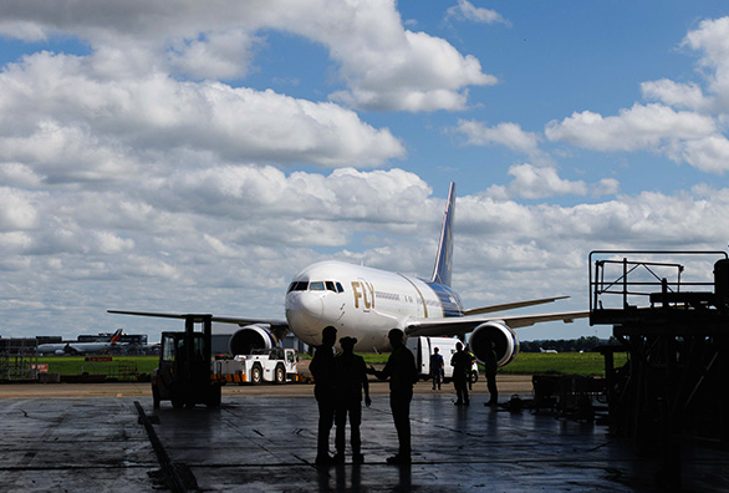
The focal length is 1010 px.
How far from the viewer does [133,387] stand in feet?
145

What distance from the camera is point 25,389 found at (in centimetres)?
4296

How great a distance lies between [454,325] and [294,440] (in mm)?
26725

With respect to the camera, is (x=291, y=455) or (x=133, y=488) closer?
(x=133, y=488)

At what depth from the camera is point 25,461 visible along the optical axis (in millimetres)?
14628

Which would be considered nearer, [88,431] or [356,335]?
[88,431]

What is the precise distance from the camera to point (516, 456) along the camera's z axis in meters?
15.6

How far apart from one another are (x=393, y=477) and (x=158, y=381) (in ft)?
52.6

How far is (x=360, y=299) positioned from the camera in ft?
134

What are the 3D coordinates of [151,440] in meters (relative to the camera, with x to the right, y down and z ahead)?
(-3.80, 3.44, 17.99)

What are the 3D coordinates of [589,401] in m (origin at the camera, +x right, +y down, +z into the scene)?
(5.30, 3.66, 24.06)

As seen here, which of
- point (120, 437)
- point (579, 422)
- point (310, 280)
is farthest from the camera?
point (310, 280)

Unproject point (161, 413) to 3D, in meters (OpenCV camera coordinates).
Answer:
(-5.08, 4.18, 25.24)

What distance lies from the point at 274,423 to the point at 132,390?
20814 mm

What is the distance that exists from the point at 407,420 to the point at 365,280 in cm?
2754

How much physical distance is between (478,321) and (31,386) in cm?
2068

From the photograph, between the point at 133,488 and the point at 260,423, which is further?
the point at 260,423

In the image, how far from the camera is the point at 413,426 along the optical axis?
70.3 feet

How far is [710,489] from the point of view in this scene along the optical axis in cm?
1187

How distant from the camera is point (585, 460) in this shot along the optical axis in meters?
15.2

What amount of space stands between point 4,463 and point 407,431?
18.8ft

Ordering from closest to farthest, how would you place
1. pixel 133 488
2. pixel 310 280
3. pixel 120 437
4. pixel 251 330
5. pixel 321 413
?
pixel 133 488 < pixel 321 413 < pixel 120 437 < pixel 310 280 < pixel 251 330

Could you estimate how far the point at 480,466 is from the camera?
14272 mm
